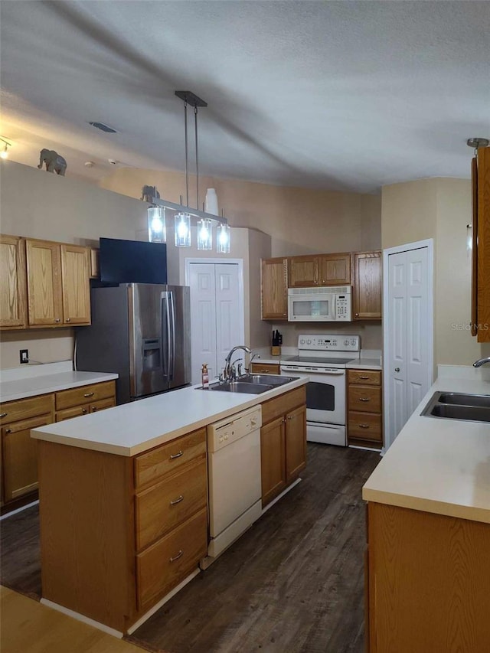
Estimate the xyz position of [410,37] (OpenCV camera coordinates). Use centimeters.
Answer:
(61, -105, 160)

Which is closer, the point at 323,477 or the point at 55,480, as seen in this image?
the point at 55,480

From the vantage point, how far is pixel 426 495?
1.30 meters

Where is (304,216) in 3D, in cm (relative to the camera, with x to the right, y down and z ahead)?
(73, -135, 537)

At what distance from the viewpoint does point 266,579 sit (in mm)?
2342

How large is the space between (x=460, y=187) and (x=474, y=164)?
2.15m

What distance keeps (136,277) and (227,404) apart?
2.28 m

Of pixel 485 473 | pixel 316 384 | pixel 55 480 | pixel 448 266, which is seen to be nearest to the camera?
pixel 485 473

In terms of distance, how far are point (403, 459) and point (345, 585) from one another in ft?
3.55

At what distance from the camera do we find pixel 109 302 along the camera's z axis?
158 inches

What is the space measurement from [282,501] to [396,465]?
1.92 m

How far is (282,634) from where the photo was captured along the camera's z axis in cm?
195

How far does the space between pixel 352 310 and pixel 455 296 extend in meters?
1.38

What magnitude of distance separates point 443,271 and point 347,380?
1499 mm

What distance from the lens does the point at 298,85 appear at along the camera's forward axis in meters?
2.15

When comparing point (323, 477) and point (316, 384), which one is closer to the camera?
point (323, 477)

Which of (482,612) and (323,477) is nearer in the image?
(482,612)

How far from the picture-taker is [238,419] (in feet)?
8.60

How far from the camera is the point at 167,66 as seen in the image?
2.27 metres

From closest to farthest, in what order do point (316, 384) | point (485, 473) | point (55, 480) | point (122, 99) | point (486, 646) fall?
1. point (486, 646)
2. point (485, 473)
3. point (55, 480)
4. point (122, 99)
5. point (316, 384)

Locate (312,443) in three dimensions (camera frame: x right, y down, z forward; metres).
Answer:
(0.72, 1.25, 4.66)

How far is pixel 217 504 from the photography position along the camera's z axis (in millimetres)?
2447

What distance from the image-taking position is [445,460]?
161cm
